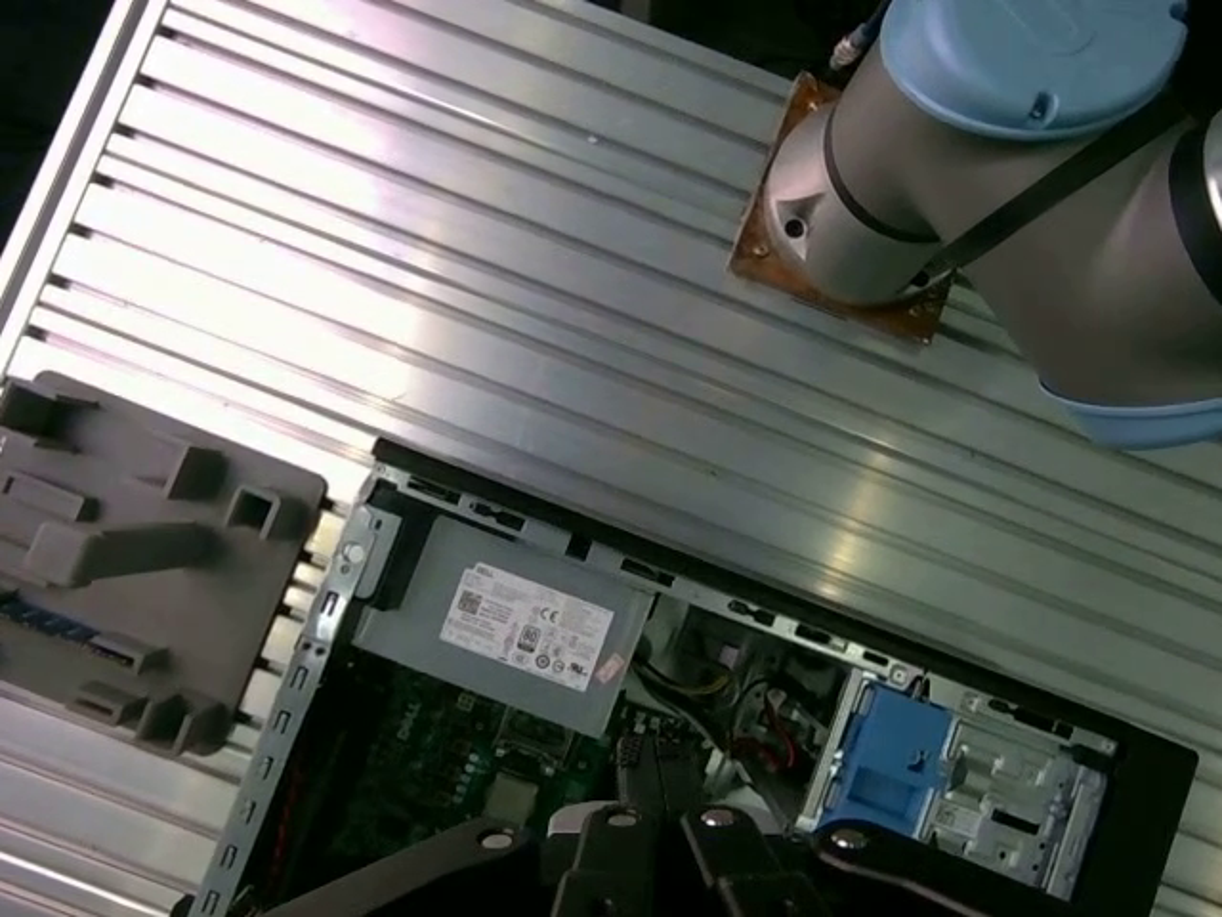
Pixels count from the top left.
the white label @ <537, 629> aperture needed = 4 cm
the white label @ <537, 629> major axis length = 8 cm
